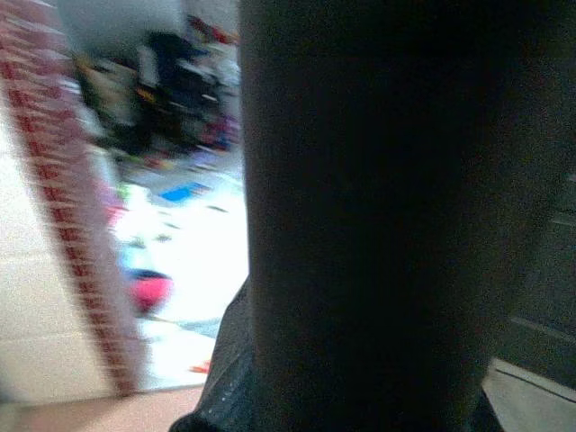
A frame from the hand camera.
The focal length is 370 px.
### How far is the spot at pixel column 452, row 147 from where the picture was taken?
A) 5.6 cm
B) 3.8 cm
A)

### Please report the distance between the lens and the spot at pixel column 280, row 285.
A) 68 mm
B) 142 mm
A)

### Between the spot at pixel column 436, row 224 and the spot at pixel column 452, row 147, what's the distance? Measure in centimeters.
1.2 cm

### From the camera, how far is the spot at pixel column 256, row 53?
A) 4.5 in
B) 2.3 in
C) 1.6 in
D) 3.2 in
B)

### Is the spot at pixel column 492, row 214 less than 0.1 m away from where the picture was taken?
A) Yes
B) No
A)

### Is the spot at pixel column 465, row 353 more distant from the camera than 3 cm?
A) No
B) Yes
B)

